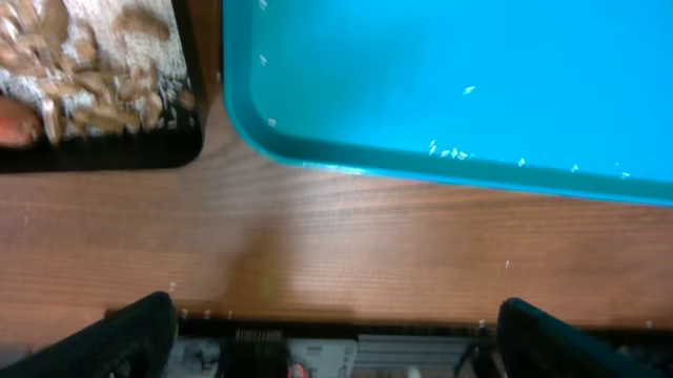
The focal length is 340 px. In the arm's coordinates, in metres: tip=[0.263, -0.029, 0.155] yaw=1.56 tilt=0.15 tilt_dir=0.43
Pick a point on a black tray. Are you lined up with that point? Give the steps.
Black tray: pixel (166, 147)
Spot straight below the gripper: (321, 105)
Error right in the picture ≈ -0.106 m
Error up in the picture ≈ -0.025 m
Picture right, in the arm's axes = (cos(yaw), sin(yaw)) = (cos(1.56), sin(1.56)) = (0.011, 1.000)
Picture up, in the arm's axes = (-sin(yaw), cos(yaw)) = (-1.000, 0.011)
Move = error right × picture right + error up × picture up = -0.106 × (0.011, 1.000) + (-0.025) × (-1.000, 0.011) = (0.024, -0.106) m
Goal = tip + move = (0.263, -0.029) + (0.024, -0.106) = (0.287, -0.135) m
Distance to move = √(0.024² + (-0.106)²) = 0.109 m
Lined up (within 0.02 m)? 0.109 ≥ 0.02, so no
